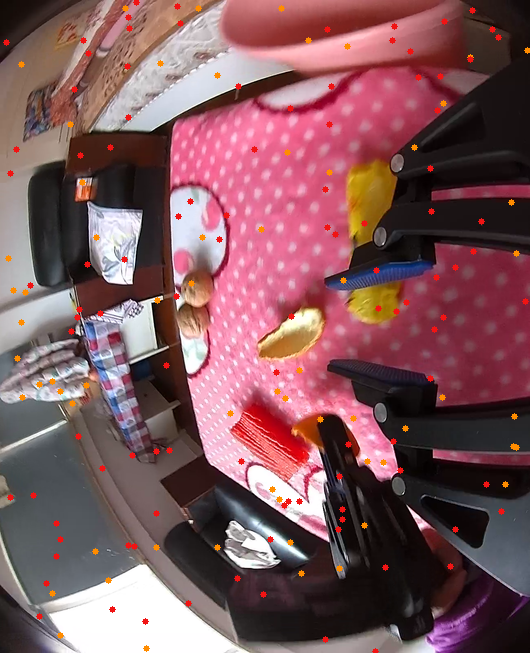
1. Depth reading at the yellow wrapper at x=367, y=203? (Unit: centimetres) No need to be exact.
Estimated at 12 cm.
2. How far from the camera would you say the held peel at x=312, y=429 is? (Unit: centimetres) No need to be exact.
That's 17 cm.
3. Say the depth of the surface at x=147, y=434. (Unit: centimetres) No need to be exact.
Roughly 163 cm.
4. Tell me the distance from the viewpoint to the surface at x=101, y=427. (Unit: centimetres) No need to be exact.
It's 179 cm away.
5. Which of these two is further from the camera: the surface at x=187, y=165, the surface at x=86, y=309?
The surface at x=86, y=309 is deeper.
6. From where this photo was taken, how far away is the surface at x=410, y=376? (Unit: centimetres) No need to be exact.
I'd estimate 7 cm.
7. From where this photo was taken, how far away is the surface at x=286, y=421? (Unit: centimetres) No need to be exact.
Roughly 24 cm.
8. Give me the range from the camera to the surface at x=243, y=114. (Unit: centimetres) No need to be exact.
About 15 cm from the camera.
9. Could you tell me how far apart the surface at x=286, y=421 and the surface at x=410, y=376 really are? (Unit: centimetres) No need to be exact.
About 19 cm apart.
